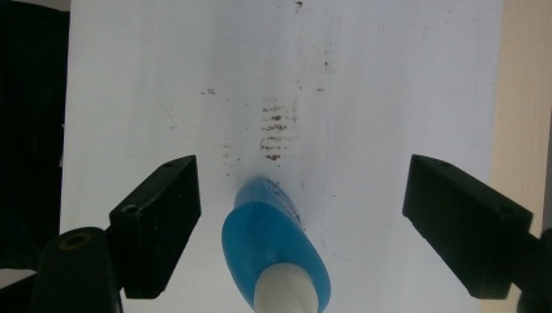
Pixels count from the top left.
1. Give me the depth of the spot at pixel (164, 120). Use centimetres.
In camera coordinates, the spot at pixel (164, 120) has a depth of 32 cm.
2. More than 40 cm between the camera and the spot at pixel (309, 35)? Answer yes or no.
No.
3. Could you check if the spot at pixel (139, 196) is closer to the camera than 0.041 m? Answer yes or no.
No.
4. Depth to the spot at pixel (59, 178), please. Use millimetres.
The camera is separated from the spot at pixel (59, 178) by 483 mm.
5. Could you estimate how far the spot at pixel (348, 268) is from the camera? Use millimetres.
Measured from the camera, the spot at pixel (348, 268) is 337 mm away.
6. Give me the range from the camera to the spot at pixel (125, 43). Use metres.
Looking through the camera, the spot at pixel (125, 43) is about 0.32 m away.
